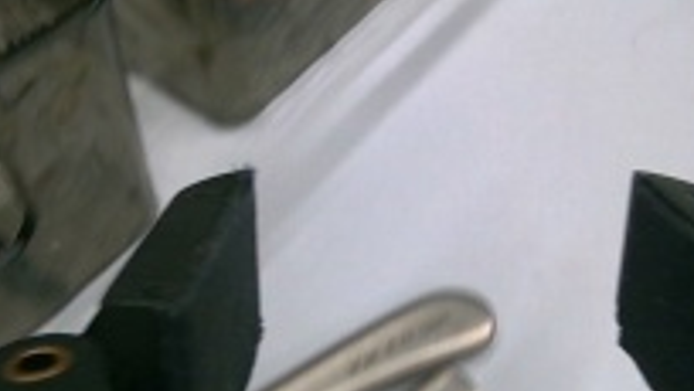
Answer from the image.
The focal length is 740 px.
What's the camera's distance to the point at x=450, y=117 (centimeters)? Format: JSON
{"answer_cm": 23.0}
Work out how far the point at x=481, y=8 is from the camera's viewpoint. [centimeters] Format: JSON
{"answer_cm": 26.1}
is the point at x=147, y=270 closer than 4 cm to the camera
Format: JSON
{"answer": false}
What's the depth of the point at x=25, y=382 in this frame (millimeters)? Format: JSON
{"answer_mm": 66}
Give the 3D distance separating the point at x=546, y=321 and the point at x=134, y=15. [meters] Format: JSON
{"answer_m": 0.139}
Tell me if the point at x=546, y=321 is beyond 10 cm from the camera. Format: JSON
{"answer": true}
